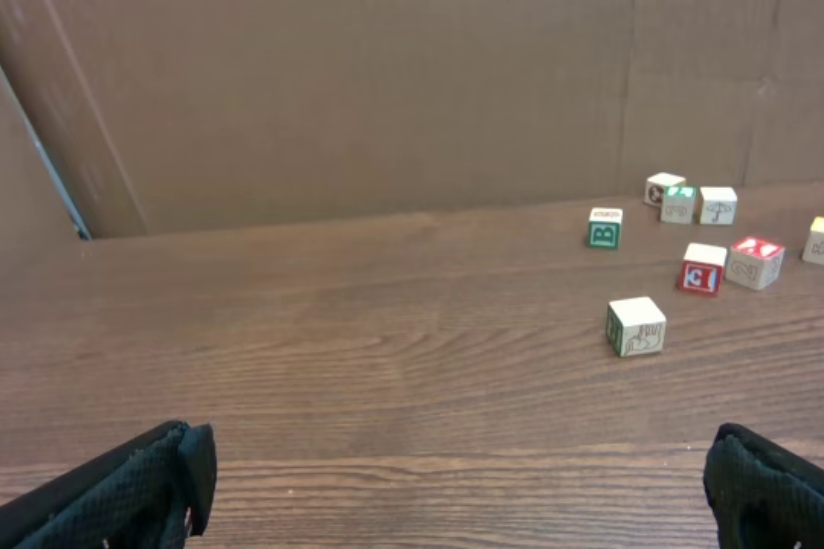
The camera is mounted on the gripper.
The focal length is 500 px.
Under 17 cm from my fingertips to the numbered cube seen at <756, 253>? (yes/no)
No.

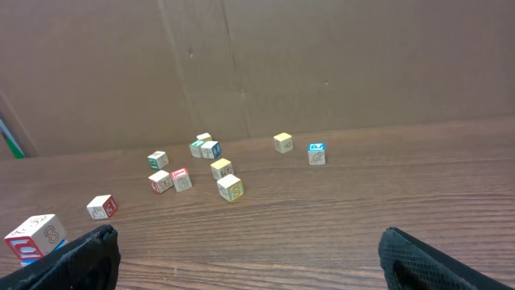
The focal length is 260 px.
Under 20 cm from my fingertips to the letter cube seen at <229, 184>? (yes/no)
No.

